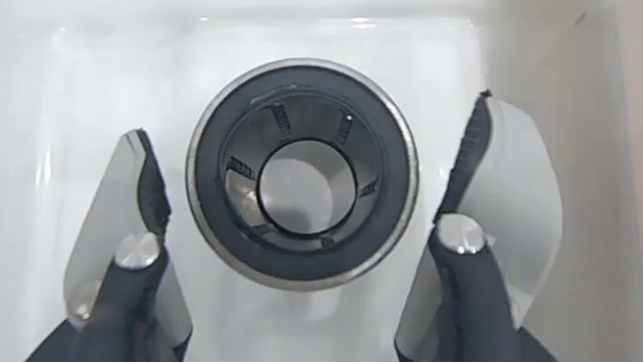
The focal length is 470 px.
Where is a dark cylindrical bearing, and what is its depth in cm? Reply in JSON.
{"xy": [303, 163], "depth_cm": 17.4}
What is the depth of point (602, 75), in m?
0.12
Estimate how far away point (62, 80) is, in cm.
17.9
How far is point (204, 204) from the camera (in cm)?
10.2
